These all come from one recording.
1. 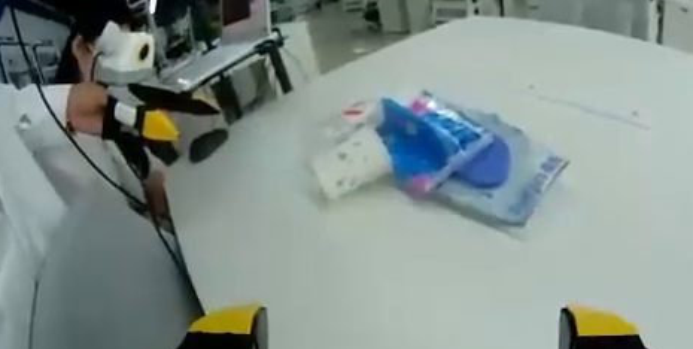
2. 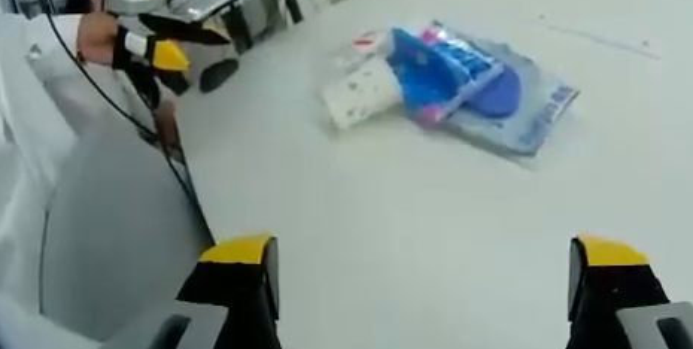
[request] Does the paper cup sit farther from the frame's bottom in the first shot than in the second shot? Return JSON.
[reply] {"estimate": "no"}
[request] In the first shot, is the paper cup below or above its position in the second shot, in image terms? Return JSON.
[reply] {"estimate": "below"}
